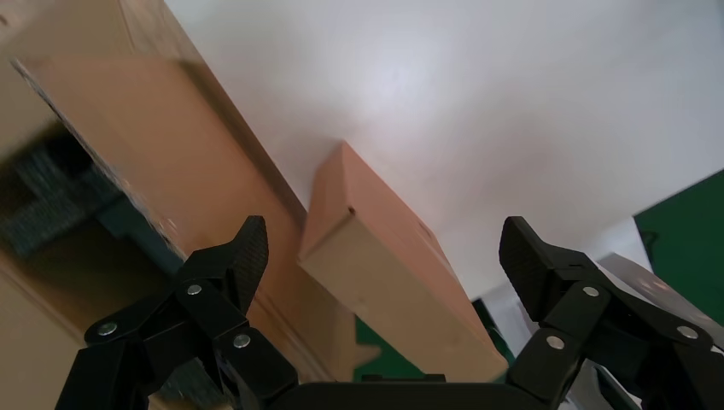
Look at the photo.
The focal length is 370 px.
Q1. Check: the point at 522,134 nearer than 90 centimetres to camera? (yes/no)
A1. yes

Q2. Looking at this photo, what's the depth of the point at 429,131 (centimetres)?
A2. 42.8 centimetres

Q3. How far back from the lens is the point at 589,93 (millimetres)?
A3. 431 millimetres

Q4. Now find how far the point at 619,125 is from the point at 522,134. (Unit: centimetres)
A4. 12.5 centimetres

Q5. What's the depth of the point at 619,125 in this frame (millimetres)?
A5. 453 millimetres

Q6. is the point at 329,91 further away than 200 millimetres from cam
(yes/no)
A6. yes

